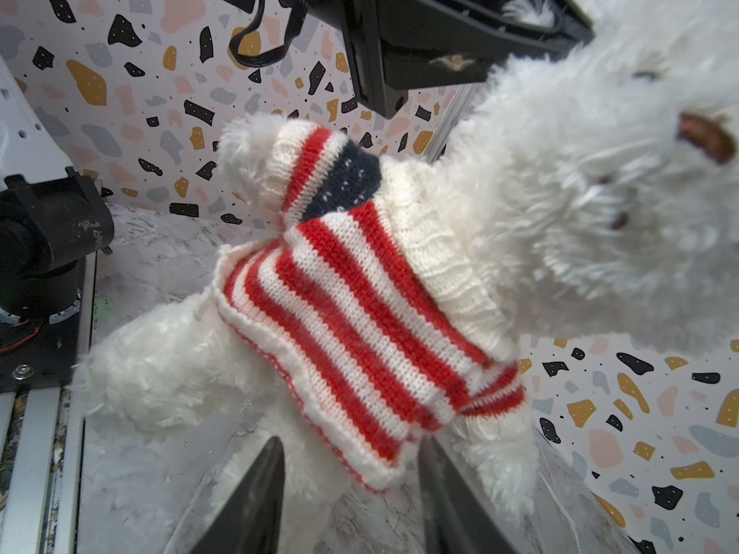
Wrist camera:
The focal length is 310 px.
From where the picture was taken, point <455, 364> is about 12 centimeters away.
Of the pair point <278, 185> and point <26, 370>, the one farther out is point <26, 370>.
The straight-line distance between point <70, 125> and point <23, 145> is 33 centimeters.
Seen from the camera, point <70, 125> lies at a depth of 48 centimeters.
